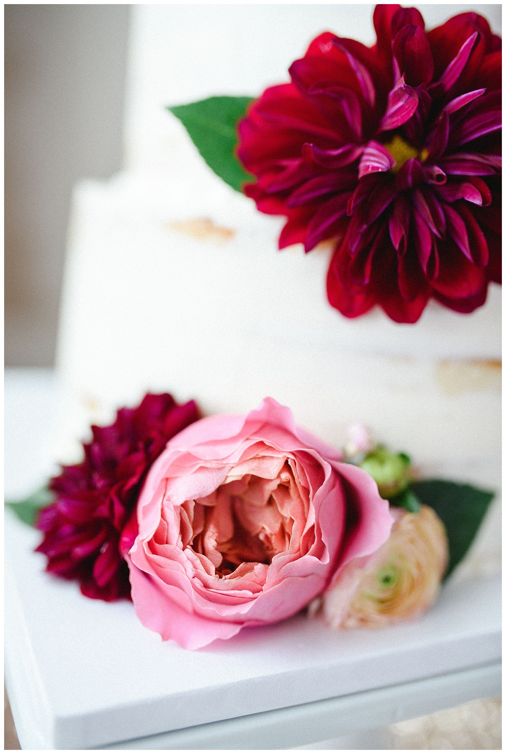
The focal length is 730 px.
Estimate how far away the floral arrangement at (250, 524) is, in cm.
27.1
